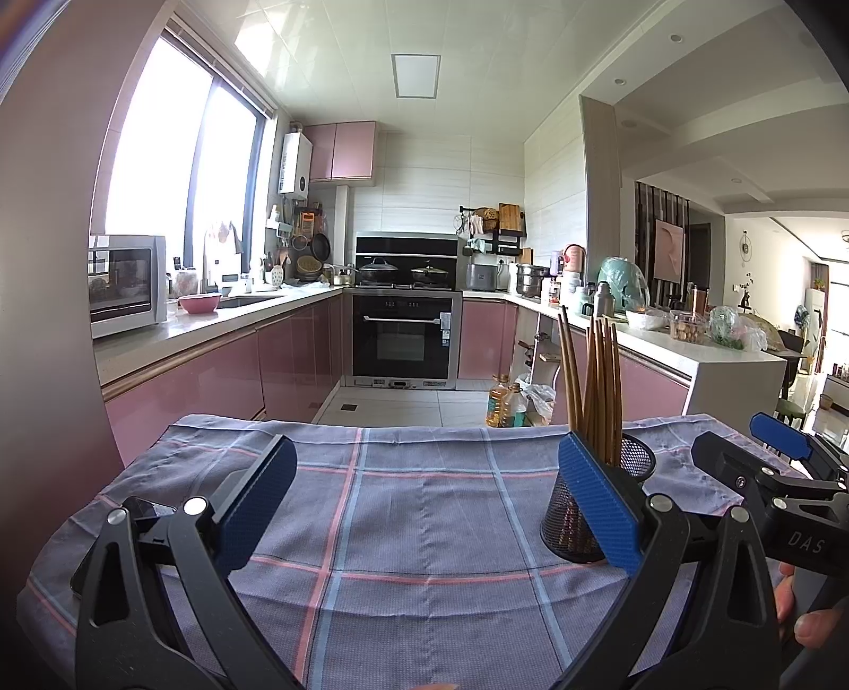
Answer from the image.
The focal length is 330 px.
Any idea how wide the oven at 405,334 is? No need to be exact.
3 feet, roughly.
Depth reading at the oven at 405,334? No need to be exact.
8 feet, roughly.
